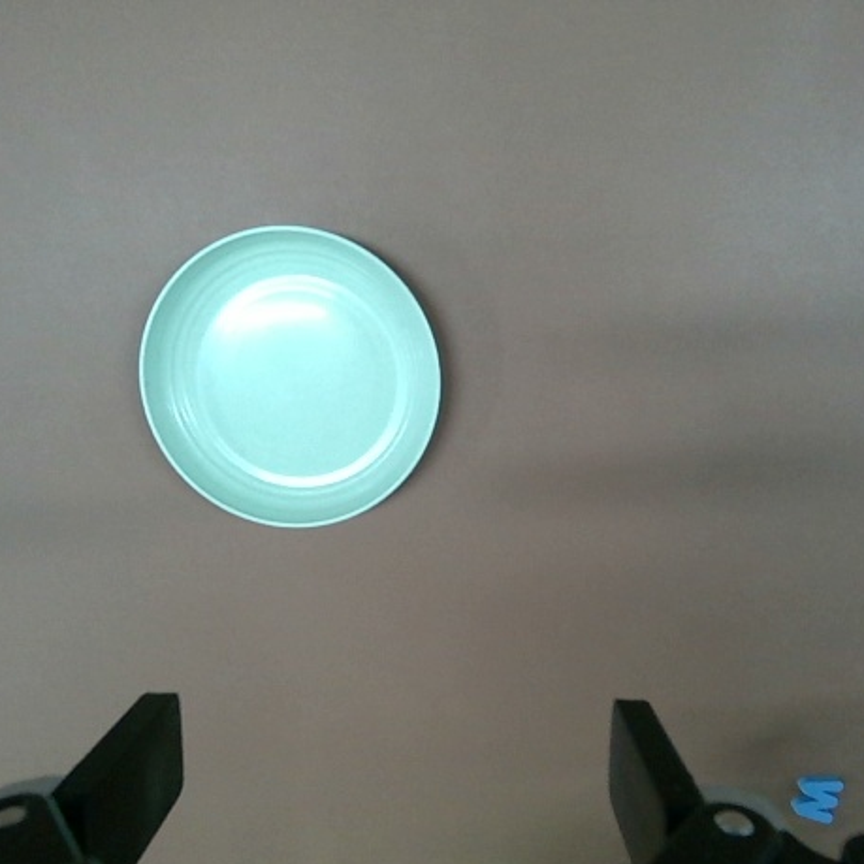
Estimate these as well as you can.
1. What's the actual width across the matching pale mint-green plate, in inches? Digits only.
7.8
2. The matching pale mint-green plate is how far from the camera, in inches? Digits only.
19.5
